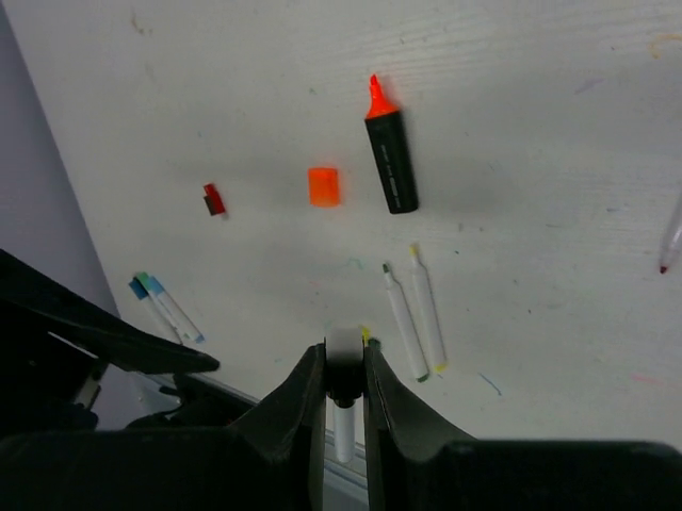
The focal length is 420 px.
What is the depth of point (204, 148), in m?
0.433
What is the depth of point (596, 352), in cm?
28.1
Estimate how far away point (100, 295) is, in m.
0.754
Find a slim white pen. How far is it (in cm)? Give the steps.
Pixel: (418, 364)
Endpoints: (386, 264), (423, 380)
Size in the image = √((423 - 386)² + (380 - 264)²) = 122 px
Actual size ≈ 10.9 cm
Depth = focal length · actual size / size in the image = 420 · 10.9 / 122 = 37.5 cm
